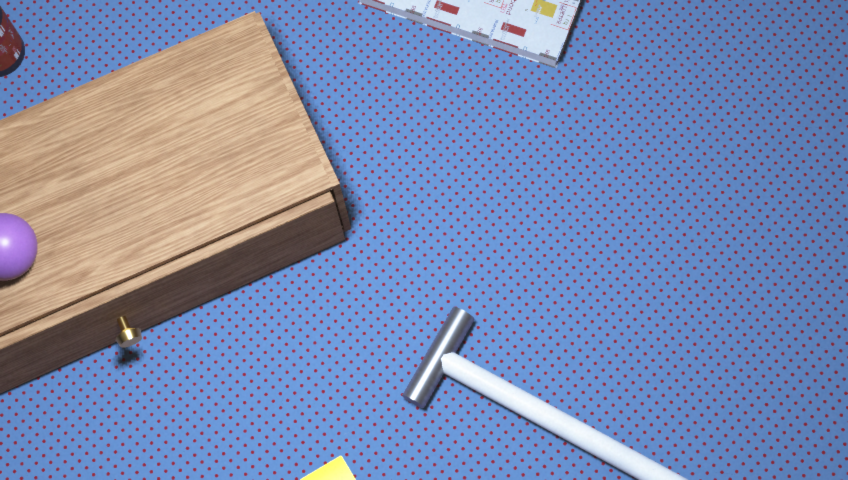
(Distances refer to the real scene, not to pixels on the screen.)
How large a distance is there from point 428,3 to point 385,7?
5.1 centimetres

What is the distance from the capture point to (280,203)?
165.3 centimetres

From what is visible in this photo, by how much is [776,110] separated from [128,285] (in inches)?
29.03

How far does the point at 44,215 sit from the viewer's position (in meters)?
1.658

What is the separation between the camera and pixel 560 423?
170.6cm

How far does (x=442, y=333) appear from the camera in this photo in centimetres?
174.0

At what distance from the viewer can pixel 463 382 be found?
1732mm

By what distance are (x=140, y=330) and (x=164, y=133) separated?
205 millimetres

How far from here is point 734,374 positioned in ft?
5.712

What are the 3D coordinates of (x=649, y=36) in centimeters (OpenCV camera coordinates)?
(25.5, -23.1, 185.8)

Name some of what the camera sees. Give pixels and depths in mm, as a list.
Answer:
- hammer (519,401): 1715 mm

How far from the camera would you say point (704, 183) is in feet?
5.920

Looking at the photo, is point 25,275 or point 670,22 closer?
point 25,275

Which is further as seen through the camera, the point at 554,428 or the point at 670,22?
the point at 670,22

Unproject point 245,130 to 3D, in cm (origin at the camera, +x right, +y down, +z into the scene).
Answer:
(-18.3, -11.2, 167.7)

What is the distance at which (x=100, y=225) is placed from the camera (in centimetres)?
165.3

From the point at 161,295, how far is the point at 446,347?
303 millimetres

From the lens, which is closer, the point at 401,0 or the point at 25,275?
the point at 25,275
